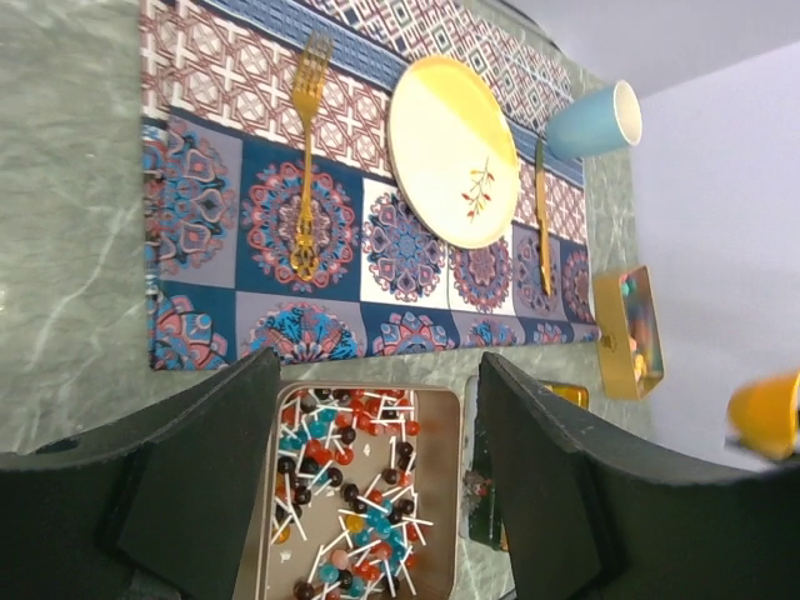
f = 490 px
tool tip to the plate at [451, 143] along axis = 390 mm
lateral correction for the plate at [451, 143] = Right
